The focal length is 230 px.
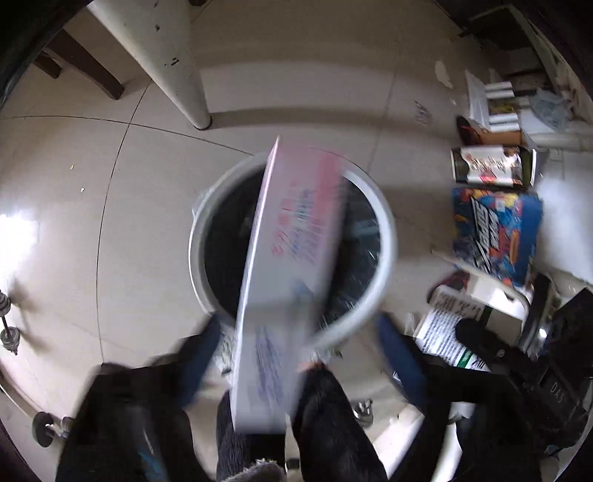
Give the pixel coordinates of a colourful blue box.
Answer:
[497,230]

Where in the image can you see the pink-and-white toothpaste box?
(296, 237)

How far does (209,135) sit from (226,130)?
0.126 feet

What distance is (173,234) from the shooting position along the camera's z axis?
0.452m

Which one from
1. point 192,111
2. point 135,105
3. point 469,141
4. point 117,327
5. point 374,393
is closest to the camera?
point 192,111

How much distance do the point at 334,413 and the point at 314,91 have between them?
71.3cm

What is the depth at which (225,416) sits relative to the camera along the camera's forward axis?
37.2cm

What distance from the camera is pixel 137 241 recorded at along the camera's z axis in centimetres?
43.1

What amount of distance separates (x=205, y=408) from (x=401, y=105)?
111.6cm

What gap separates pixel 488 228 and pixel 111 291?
42.01 inches

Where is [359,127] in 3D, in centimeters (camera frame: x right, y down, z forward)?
(15.1, -31.6, 49.5)

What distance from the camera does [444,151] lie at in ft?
1.885

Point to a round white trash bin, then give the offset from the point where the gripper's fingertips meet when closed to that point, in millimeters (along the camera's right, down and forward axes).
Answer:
(385, 230), offset (111, -65, 145)

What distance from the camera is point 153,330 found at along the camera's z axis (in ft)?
1.603

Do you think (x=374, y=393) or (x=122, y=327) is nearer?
(x=122, y=327)

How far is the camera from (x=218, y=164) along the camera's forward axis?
17.40 inches

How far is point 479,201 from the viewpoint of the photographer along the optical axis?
0.516 metres

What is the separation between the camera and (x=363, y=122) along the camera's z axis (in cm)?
49.4

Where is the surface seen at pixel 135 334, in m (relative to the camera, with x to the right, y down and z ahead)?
(-0.451, 0.222, 0.477)

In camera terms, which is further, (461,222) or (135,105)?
(461,222)

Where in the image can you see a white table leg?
[178, 62]
